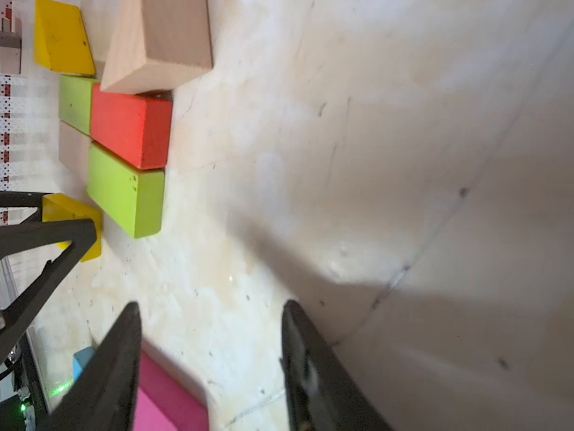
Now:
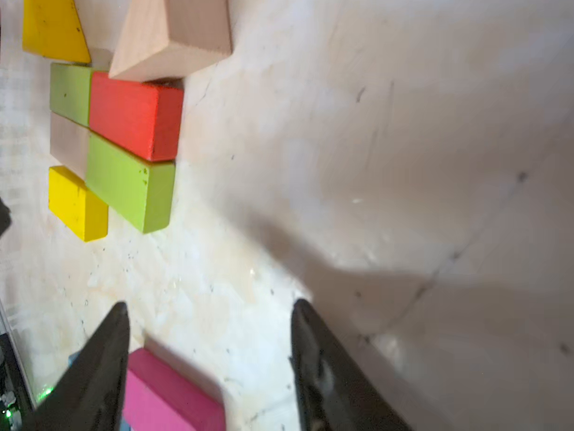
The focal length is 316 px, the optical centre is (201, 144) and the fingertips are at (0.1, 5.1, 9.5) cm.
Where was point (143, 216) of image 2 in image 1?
[134, 222]
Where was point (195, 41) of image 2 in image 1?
[174, 58]
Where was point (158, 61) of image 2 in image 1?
[142, 76]
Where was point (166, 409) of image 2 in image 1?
[154, 409]
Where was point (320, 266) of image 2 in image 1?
[291, 273]
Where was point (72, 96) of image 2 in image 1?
[76, 107]
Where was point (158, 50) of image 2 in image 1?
[138, 67]
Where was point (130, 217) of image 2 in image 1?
[123, 222]
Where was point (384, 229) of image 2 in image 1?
[342, 240]
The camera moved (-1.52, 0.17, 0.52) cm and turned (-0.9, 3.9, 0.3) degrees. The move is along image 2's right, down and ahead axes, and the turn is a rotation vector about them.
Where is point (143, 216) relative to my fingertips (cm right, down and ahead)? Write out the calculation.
In image 1: (134, 222)
Lens distortion: small
With the camera's turn undone = (134, 222) rotated by (0.9, -3.9, -0.3) degrees = (112, 218)
Parallax in x = 112 - 143 = -31 px
Pixels from centre = 112 - 201 = -89 px
Depth = (focal length * move right - pixels from centre * move ahead) / parallax = (316 * (-1.52) - (-89) * 0.52) / (-31) = (-480.32 - (-46.28)) / (-31) = -434.04 / (-31) = 14.0 cm
Right of the camera: about -2.6 cm
Down from the camera: about 3.0 cm
From the fingertips = (right, down, depth) - fingertips = (-2.6, 3.0, 14.0) - (0.1, 5.1, 9.5) = (-2.7, -2.1, 4.5) cm
Between the fingers? no
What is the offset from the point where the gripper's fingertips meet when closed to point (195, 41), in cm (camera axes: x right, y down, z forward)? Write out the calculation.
In image 1: (174, 58)
Lens distortion: small
With the camera's turn undone = (174, 58) rotated by (0.9, -3.9, -0.3) degrees = (152, 52)
Parallax in x = 152 - 195 = -43 px
Pixels from centre = 152 - 201 = -49 px
Depth = (focal length * move right - pixels from centre * move ahead) / parallax = (316 * (-1.52) - (-49) * 0.52) / (-43) = (-480.32 - (-25.48)) / (-43) = -454.84 / (-43) = 10.6 cm
Right of the camera: about -0.2 cm
Down from the camera: about -3.2 cm
From the fingertips = (right, down, depth) - fingertips = (-0.2, -3.2, 10.6) - (0.1, 5.1, 9.5) = (-0.3, -8.3, 1.1) cm
Between the fingers? no
